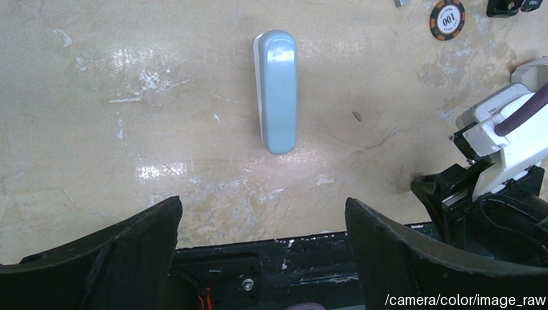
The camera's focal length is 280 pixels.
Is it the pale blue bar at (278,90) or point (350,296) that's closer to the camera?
the pale blue bar at (278,90)
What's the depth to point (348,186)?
32.1 cm
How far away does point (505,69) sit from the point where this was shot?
31.7 cm
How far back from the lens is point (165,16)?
23.6 cm
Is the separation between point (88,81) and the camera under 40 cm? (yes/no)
yes
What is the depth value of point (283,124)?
24.1 cm
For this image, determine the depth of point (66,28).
22.5 cm
